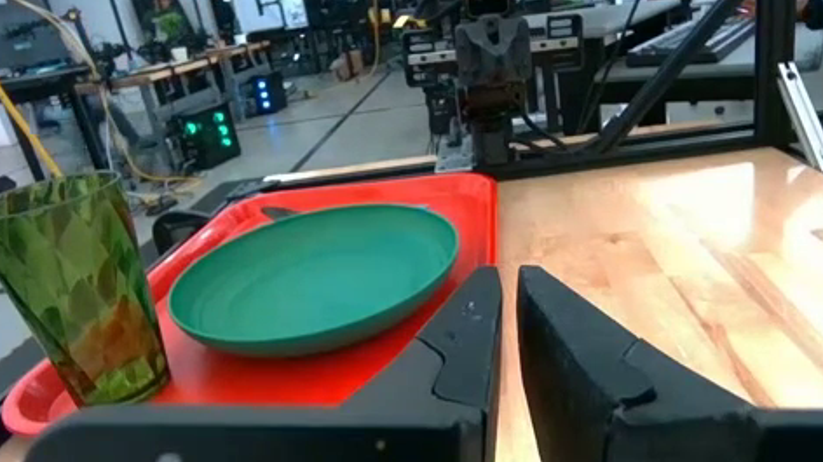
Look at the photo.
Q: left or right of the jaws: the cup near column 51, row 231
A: left
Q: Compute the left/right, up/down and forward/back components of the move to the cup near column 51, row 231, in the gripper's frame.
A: 10.0 inches to the left, then 3.0 inches down, then 8.5 inches forward
